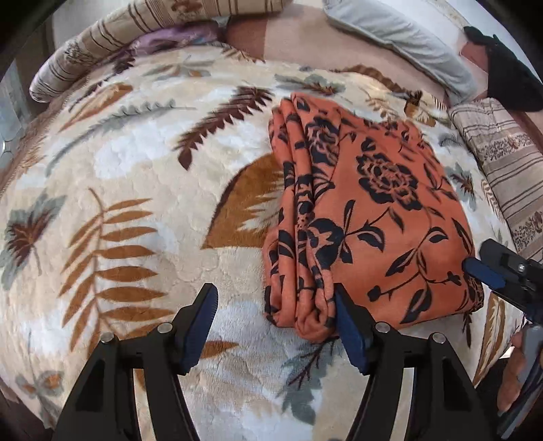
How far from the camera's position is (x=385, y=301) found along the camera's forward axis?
0.11 metres

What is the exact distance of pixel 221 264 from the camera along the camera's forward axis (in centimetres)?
14.6

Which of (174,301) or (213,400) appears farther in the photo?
(174,301)

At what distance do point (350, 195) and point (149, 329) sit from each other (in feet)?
0.55

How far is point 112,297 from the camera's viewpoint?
114mm

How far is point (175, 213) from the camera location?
0.521 feet

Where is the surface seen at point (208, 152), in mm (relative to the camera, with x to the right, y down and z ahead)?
(-65, -83, 198)

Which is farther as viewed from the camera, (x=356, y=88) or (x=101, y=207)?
(x=356, y=88)

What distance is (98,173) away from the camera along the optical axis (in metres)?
0.16

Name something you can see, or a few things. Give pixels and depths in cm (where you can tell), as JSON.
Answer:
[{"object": "purple fabric", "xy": [176, 39]}, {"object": "cream blanket", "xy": [143, 163], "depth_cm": 17.8}]

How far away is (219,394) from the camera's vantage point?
0.10m

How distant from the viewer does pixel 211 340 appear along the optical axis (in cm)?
11.9

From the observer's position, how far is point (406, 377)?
11.4 cm

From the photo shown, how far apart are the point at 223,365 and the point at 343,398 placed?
0.288 ft

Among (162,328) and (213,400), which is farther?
(213,400)

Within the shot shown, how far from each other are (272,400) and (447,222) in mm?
213

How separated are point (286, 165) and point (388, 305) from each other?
4.98 inches

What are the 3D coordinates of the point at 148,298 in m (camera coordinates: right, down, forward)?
(-0.085, 0.046, 0.123)
